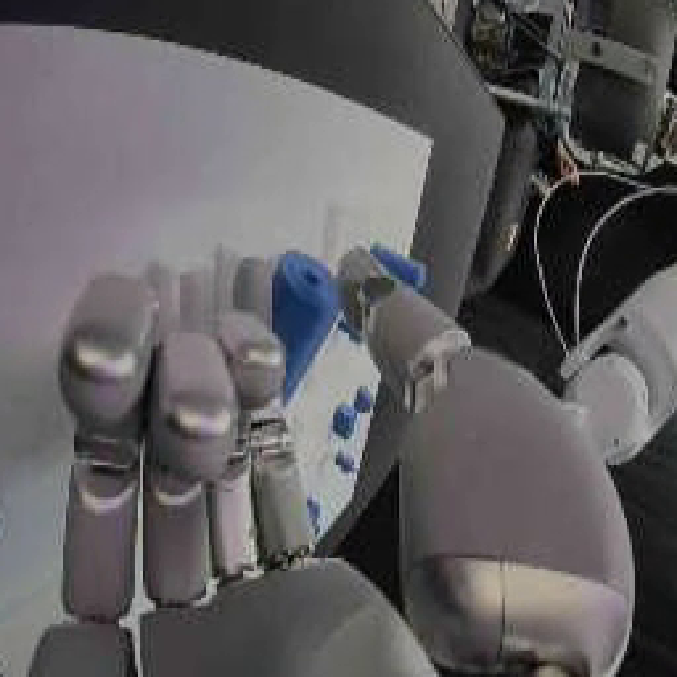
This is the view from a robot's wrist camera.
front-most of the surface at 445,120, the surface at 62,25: surface at 62,25
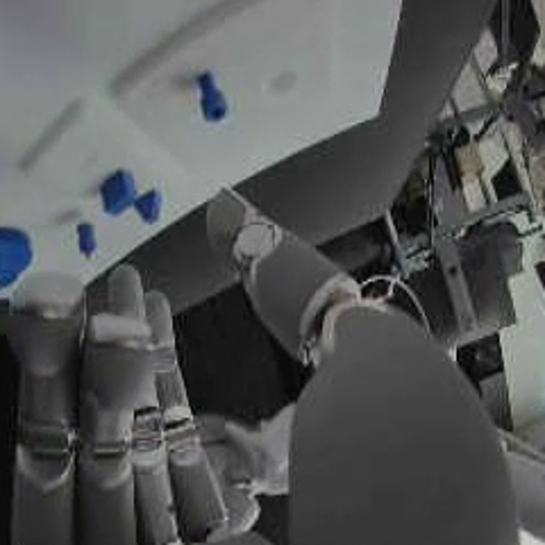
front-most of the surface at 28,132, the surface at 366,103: surface at 28,132
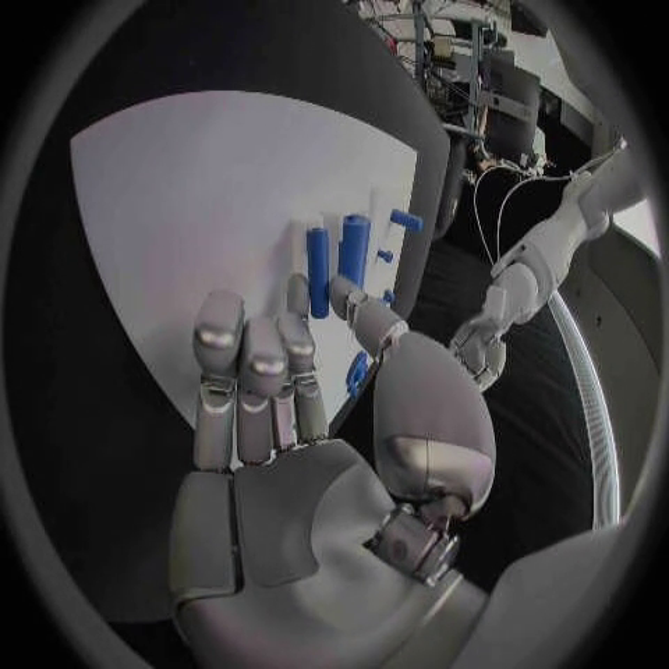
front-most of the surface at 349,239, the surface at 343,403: surface at 349,239
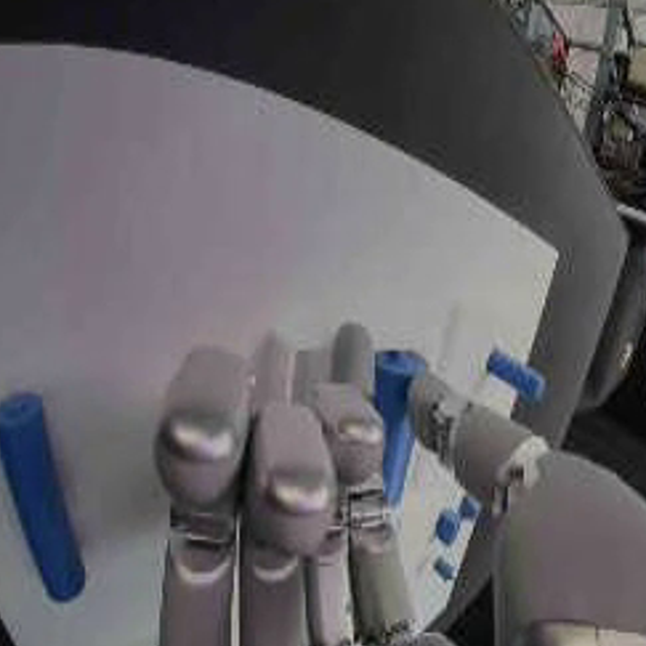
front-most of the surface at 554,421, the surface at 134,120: surface at 134,120
